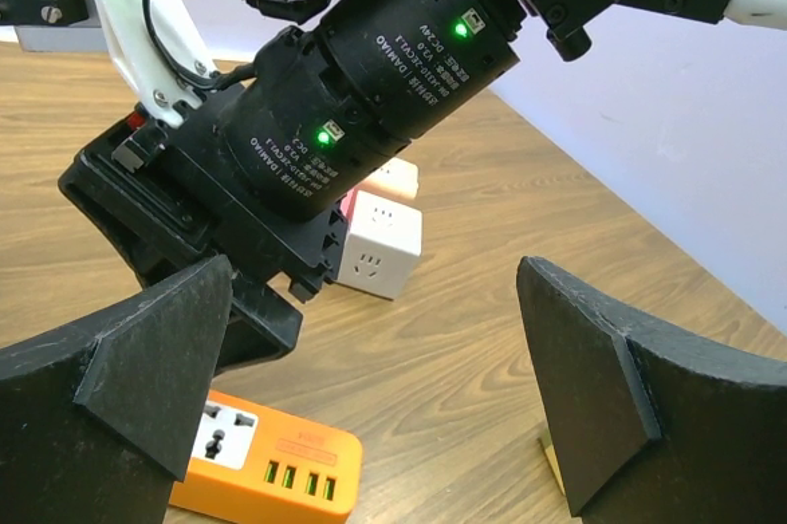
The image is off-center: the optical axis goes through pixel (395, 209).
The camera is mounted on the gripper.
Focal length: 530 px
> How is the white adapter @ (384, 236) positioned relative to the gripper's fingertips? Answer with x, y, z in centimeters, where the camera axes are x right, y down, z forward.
(-0.3, 0.4, 26.1)
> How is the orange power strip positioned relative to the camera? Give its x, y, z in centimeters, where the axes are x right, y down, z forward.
(-6.7, 13.0, 26.7)
